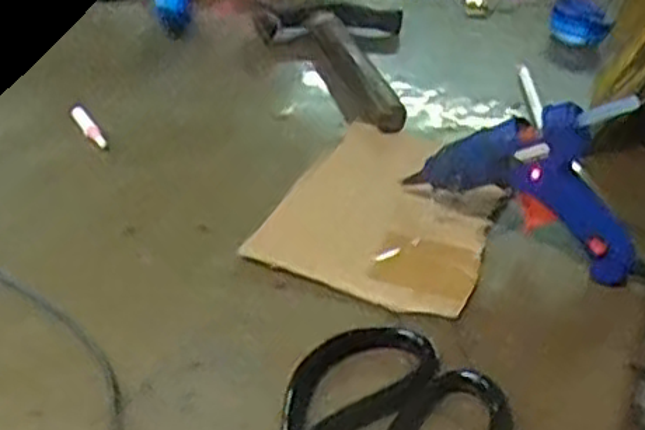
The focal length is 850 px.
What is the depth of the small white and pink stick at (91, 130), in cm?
55.1
